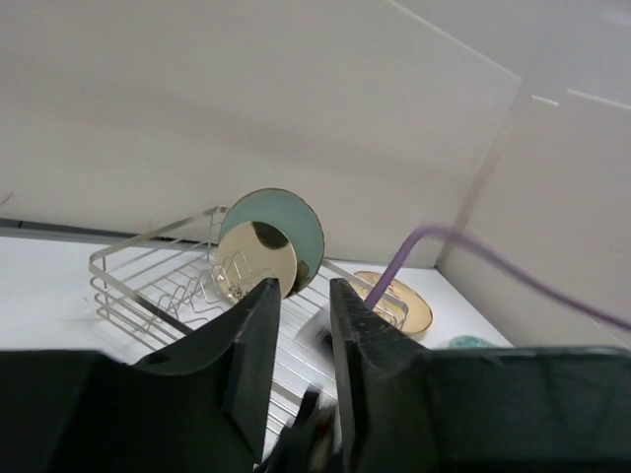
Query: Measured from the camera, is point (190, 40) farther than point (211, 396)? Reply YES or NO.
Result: YES
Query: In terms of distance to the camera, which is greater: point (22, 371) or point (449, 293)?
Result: point (449, 293)
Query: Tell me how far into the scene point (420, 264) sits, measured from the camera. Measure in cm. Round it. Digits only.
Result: 114
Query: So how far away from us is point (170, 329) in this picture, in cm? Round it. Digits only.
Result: 57
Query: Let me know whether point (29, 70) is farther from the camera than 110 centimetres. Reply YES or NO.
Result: NO
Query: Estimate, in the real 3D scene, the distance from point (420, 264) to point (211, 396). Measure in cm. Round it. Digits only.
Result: 113
